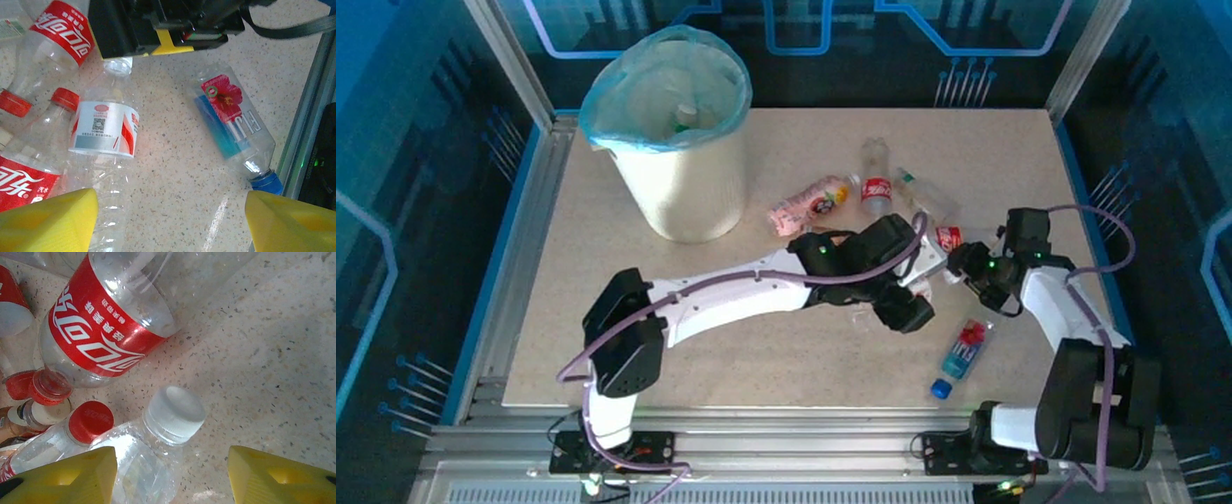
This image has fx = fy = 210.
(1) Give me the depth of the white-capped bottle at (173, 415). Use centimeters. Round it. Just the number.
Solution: 11
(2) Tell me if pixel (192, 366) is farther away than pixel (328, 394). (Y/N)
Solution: Y
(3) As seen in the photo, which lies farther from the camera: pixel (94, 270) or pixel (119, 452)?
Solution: pixel (119, 452)
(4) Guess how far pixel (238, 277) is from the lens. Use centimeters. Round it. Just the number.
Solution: 12
